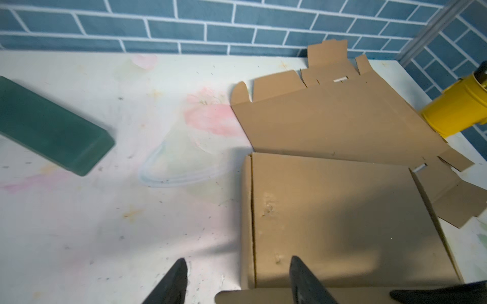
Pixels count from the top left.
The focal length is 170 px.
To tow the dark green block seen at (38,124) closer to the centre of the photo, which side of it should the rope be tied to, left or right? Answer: Right.
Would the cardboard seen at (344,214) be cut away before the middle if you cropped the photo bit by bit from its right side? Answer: Yes.
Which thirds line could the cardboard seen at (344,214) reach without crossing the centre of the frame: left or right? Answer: Right.
